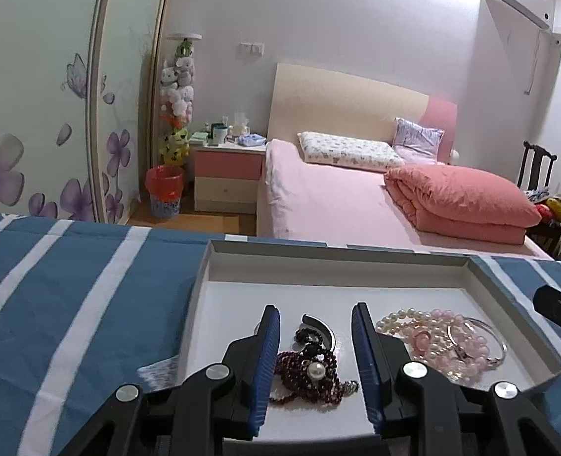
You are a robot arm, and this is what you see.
**So how far away from us is the spot at x=136, y=87 in this picture (meters)?**
Along the camera's viewing axis, the spot at x=136, y=87 is 1.7 m out.

**need distance the spot at x=136, y=87 to the spot at x=260, y=184
[meters]**
Between the spot at x=136, y=87 and the spot at x=260, y=184, the distance is 1.1 m.

**Compute the depth of the spot at x=260, y=184 in camera coordinates. [meters]**
In camera coordinates, the spot at x=260, y=184 has a depth of 1.9 m.

**What is the distance between the camera and the spot at x=149, y=246 (meters)?**
The z-distance from the camera to the spot at x=149, y=246 is 0.3 m.

**How far does the spot at x=354, y=209 lie from the point of view of this shot (meters)?**
In this image, the depth of the spot at x=354, y=209 is roughly 1.3 m.

**Along the viewing direction, how far away is the spot at x=461, y=181 (meters)?**
The z-distance from the camera to the spot at x=461, y=181 is 1.2 m.

**Which is further into the scene, the spot at x=425, y=443 or the spot at x=487, y=116?**
As for the spot at x=425, y=443 and the spot at x=487, y=116, the farther away is the spot at x=487, y=116.

